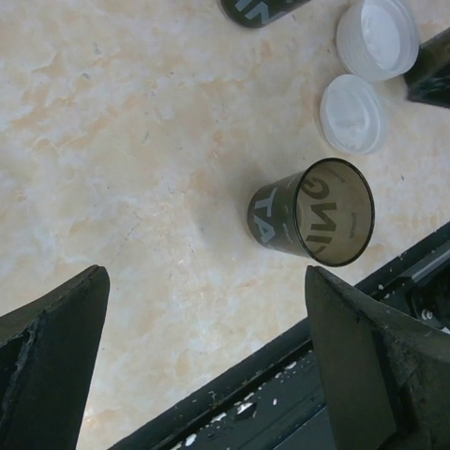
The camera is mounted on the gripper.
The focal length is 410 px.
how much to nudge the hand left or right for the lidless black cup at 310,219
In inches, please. About 3.9 in to the right, I think.
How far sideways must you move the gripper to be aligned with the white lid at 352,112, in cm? Approximately 16.9 cm to the right.
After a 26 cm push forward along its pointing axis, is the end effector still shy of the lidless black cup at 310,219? Nope.
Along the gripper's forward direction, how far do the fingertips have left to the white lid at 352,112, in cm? About 32.0 cm along the axis.
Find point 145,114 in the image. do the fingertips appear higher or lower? In the image, the fingertips appear lower than point 145,114.
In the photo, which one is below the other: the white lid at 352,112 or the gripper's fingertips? The gripper's fingertips appear below the white lid at 352,112 in the photo.
